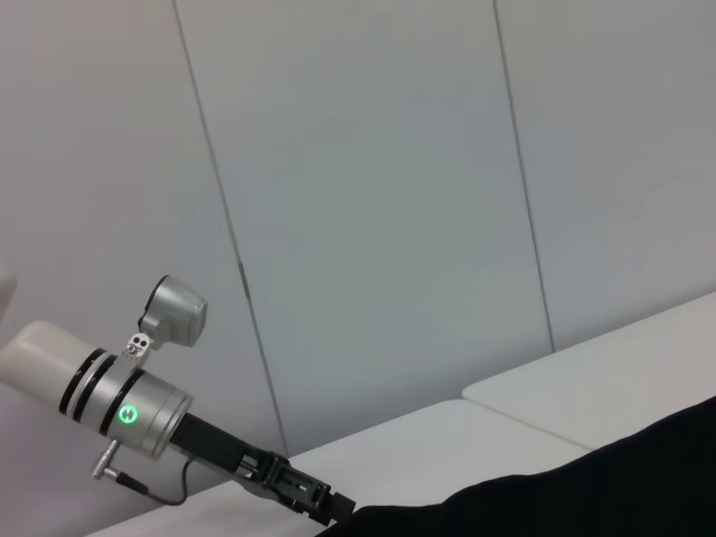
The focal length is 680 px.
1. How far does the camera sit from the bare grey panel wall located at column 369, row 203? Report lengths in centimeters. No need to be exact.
86 cm
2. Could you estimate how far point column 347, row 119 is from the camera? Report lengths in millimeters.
838 mm
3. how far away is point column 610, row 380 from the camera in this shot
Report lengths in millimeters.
786 mm
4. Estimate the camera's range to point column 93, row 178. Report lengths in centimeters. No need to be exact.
75 cm
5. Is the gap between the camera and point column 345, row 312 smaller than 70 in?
yes
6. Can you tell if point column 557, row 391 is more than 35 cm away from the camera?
yes
